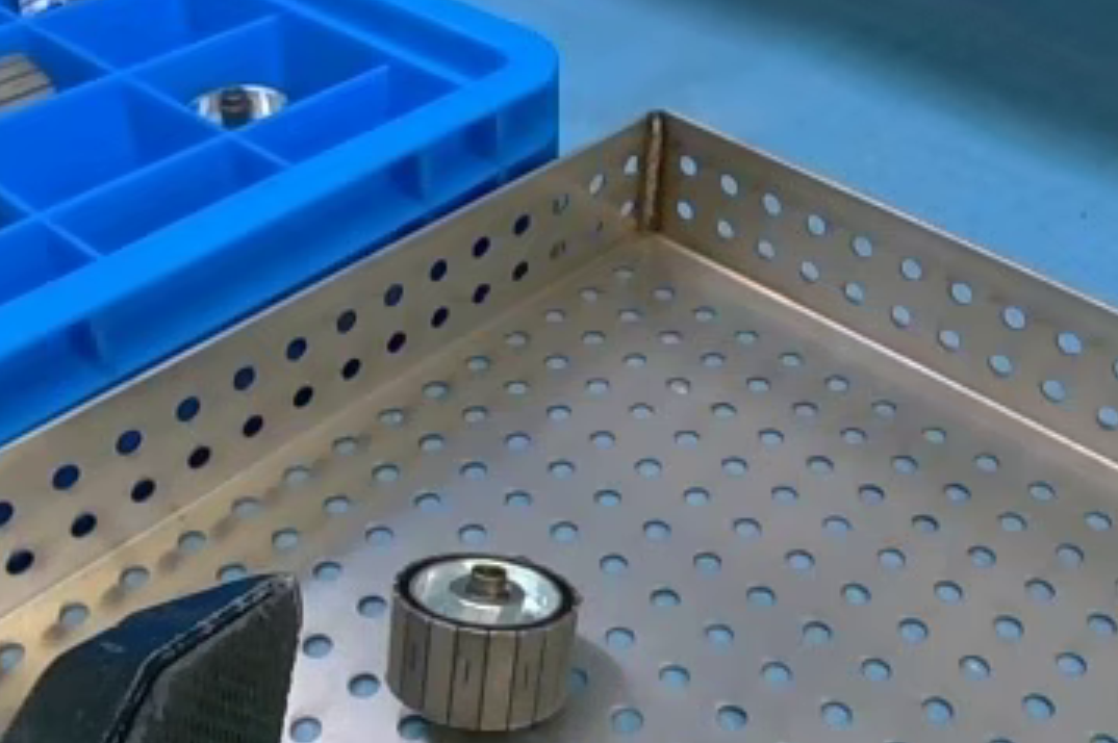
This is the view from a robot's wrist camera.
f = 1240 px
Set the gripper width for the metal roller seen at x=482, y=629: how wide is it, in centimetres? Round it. 3 centimetres
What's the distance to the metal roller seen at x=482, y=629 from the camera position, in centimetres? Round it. 22 centimetres
